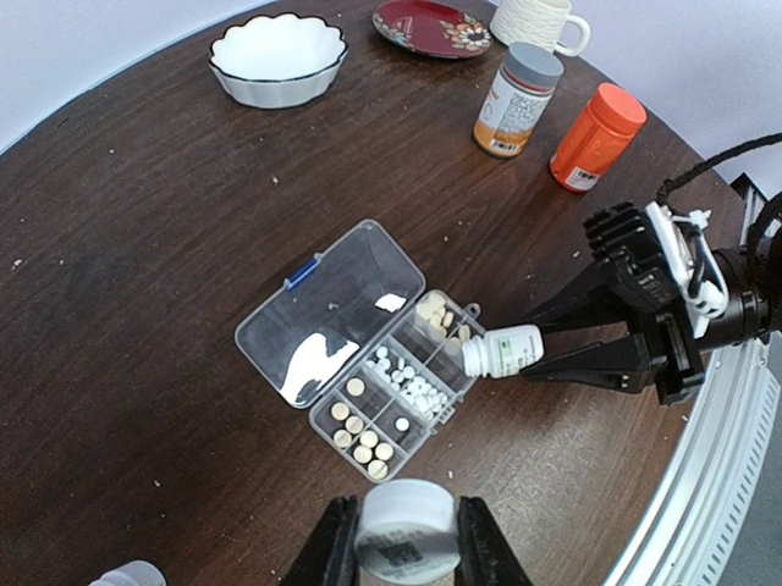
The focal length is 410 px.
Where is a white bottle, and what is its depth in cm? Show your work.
Pixel: (504, 353)
Edges: (465, 360), (543, 345)
Size in pixels = sqrt((543 - 465)^2 + (360 - 345)^2) = 79 px
True size ≈ 4.7 cm
Depth = focal length * true size / size in pixels = 410 * 4.7 / 79 = 24.4 cm
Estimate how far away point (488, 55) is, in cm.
46.6
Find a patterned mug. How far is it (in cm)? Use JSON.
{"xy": [530, 21], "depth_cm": 43.7}
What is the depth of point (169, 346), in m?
0.256
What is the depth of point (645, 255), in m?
0.141
